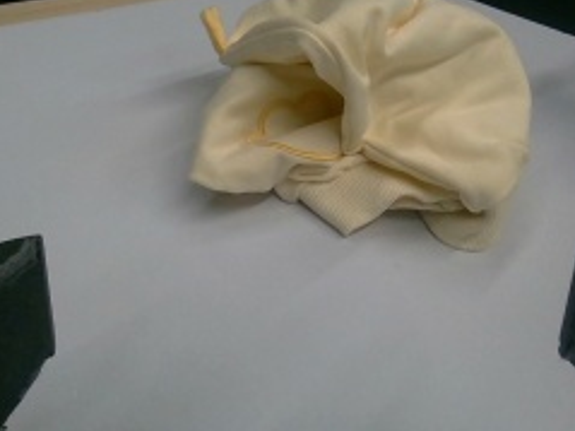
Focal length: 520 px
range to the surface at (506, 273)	25.0 cm
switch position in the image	not in this picture
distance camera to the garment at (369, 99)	23.2 cm
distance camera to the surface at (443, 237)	26.0 cm
